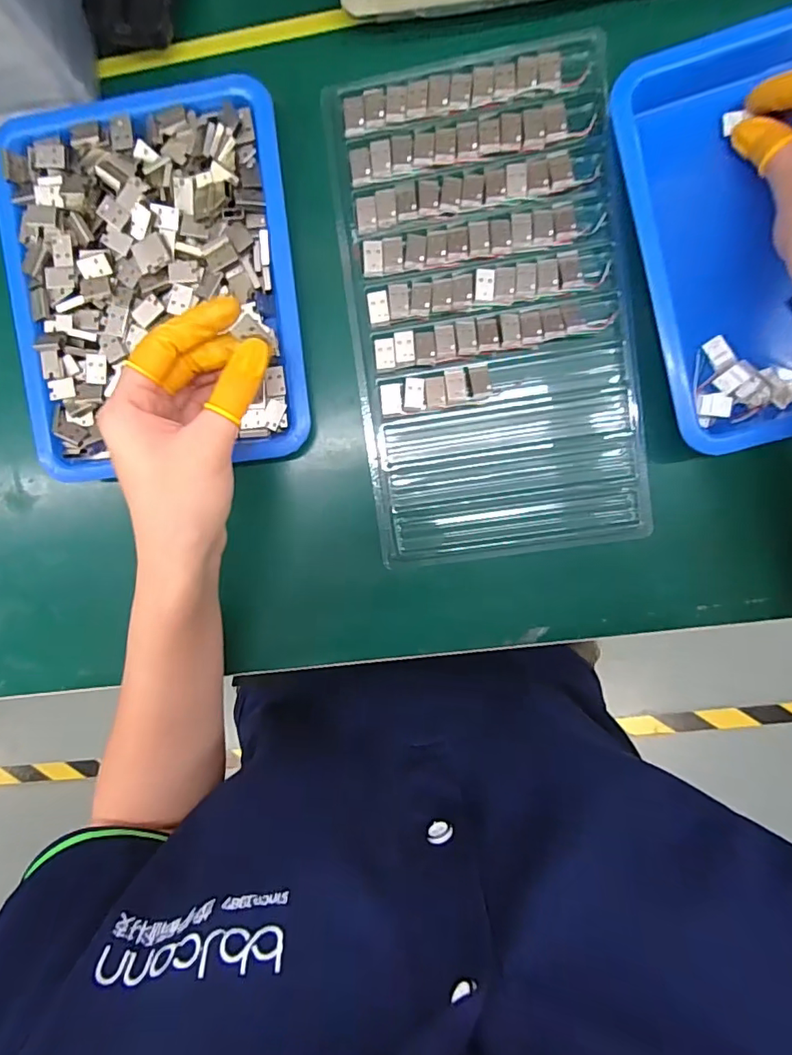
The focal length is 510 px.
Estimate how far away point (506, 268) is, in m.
0.308
